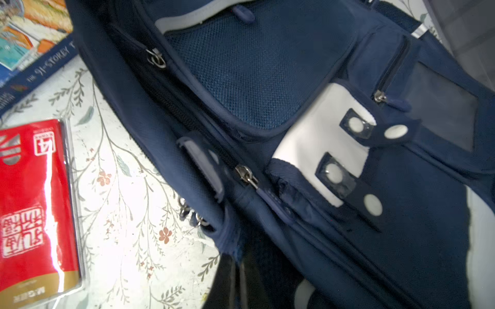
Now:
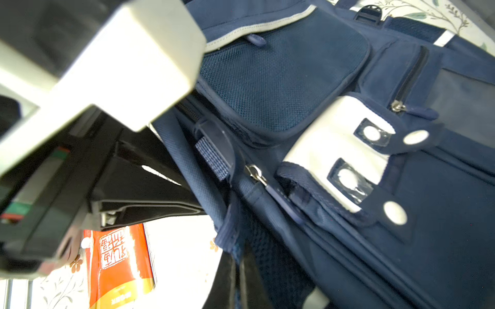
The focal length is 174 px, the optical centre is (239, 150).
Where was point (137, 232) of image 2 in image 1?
[62, 213]
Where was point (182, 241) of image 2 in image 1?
[125, 228]
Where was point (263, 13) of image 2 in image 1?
out of view
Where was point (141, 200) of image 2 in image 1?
moved
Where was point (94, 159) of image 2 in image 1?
moved
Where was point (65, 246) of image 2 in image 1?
out of view
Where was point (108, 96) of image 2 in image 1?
moved
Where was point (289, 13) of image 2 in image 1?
out of view
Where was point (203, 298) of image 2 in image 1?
[144, 294]
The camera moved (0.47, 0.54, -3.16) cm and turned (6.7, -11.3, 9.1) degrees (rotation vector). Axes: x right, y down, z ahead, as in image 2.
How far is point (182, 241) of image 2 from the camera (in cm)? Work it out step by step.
In image 1: (125, 228)
Lens distortion: small, but non-square pixels can throw off triangulation
Estimated depth ≈ 21.9 cm
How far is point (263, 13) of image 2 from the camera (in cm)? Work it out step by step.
In image 1: out of view, so can't triangulate
Estimated depth ≈ 18.5 cm
